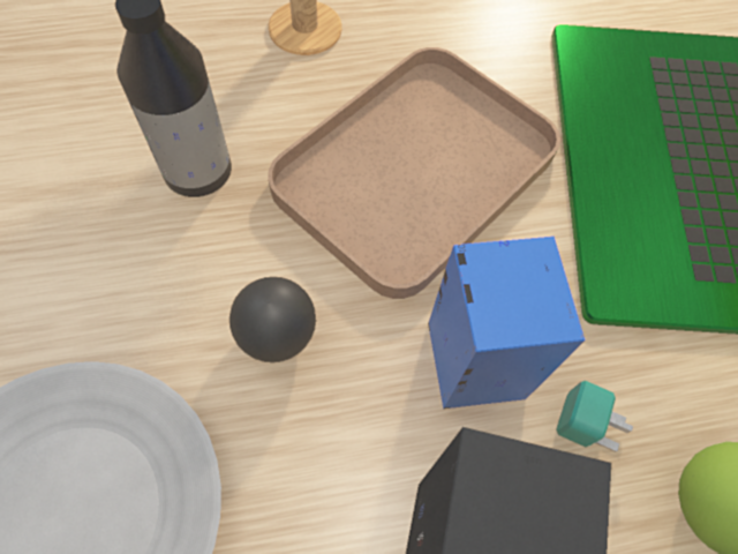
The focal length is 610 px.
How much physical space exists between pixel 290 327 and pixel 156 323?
132 mm

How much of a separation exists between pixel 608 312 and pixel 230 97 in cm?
41.3

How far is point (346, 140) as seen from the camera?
589 mm

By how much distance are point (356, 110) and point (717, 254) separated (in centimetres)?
35.8

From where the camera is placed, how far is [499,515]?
0.263 meters

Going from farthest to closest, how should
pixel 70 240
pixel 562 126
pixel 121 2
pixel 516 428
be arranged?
pixel 562 126, pixel 70 240, pixel 516 428, pixel 121 2

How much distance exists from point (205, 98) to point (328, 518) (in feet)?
1.084

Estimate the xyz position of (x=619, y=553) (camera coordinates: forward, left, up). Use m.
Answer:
(0.435, -0.180, -0.198)

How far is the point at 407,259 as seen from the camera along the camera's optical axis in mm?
533

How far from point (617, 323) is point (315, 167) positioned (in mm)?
302

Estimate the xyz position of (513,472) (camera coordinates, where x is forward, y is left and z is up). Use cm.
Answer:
(27.1, -6.5, -8.7)

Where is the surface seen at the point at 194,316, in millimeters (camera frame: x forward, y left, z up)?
(504, 145, -33)

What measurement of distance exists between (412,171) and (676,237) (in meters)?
0.245

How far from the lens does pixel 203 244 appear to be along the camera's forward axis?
0.535 m

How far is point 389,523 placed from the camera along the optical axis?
43.9cm

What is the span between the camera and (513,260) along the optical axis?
1.263 ft

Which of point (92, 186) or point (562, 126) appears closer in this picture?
point (92, 186)

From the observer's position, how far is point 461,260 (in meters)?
0.384

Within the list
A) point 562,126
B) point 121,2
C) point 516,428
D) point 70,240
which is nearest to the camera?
point 121,2

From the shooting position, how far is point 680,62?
25.10 inches

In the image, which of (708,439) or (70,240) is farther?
(70,240)

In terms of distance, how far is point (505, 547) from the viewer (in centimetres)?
25.7

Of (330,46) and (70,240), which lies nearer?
(70,240)
